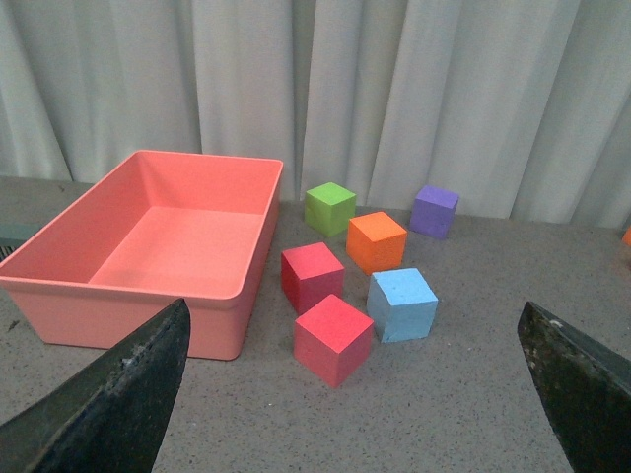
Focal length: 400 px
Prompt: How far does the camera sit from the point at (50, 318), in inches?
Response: The point at (50, 318) sits about 15.6 in away.

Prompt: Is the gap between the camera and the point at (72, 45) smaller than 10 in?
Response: No

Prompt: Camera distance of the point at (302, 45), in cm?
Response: The depth is 61.2 cm.

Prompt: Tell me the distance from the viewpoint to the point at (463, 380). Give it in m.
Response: I'd estimate 0.421 m.

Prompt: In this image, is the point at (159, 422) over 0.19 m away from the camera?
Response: No

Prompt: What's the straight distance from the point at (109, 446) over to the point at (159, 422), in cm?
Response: About 1.7 cm, straight-line.

